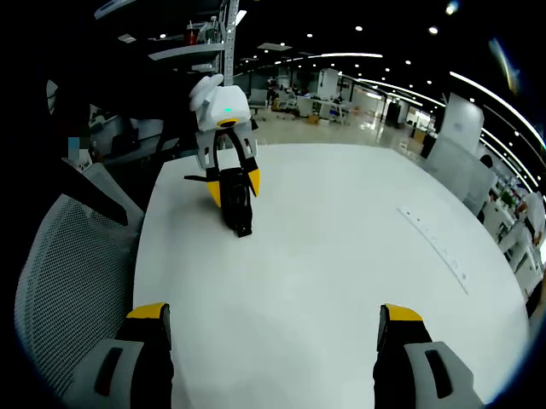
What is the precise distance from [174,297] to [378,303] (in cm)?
28.3

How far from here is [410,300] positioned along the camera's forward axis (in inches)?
8.15

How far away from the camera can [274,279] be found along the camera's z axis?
0.237m

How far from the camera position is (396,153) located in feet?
2.583

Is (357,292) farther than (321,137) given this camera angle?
No

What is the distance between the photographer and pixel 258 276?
23.8 cm

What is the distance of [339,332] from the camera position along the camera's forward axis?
0.181 metres

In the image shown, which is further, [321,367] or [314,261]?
[314,261]

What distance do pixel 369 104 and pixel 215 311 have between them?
6545 millimetres

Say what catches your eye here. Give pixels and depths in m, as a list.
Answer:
- tape measure (237, 202): 0.278 m

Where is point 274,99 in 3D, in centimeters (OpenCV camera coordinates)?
(-3.5, -325.4, 419.1)

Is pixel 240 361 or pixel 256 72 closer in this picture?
pixel 240 361

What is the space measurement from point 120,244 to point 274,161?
1.450 ft

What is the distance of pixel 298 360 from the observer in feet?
0.511

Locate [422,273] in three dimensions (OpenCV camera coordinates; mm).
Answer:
(276, 104, 245)

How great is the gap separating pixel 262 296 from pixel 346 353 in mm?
132

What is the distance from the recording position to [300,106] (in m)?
3.976

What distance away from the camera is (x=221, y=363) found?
0.145 m
